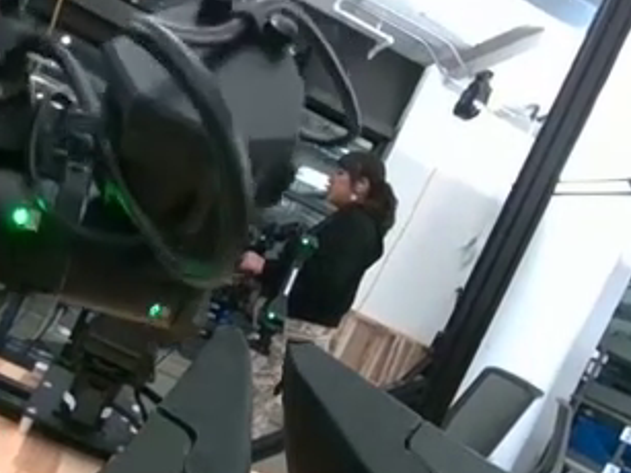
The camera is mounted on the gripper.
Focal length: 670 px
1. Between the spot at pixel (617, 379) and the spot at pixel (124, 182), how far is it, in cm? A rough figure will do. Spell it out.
four hundred forty-five centimetres
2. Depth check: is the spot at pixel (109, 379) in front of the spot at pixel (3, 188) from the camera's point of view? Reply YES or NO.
NO
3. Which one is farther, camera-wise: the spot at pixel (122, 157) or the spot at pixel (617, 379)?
the spot at pixel (617, 379)
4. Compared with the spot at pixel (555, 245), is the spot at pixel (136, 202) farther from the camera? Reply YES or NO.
NO
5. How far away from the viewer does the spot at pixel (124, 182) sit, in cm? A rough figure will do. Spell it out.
twenty-four centimetres
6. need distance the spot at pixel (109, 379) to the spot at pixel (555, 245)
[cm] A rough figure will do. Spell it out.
three hundred seventy-six centimetres
